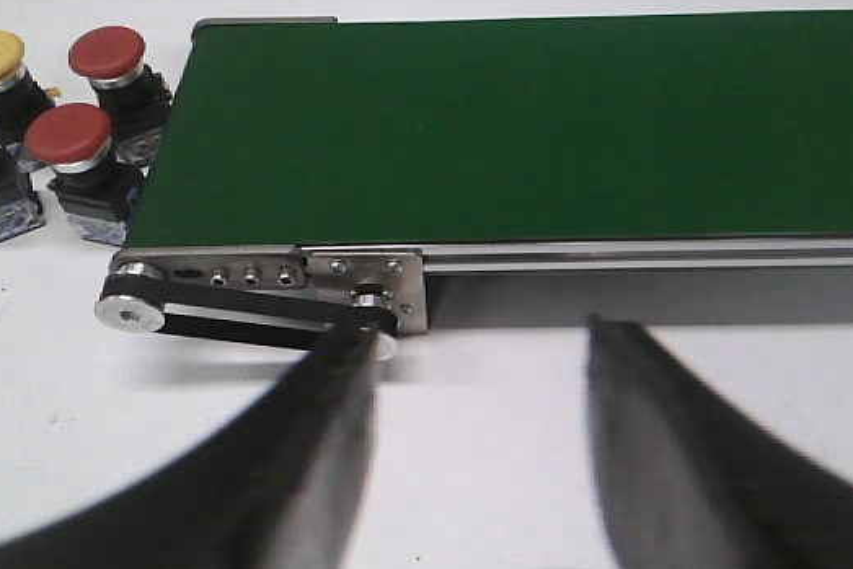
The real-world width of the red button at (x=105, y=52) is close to 36 millimetres.
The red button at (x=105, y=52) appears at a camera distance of 417 millimetres.
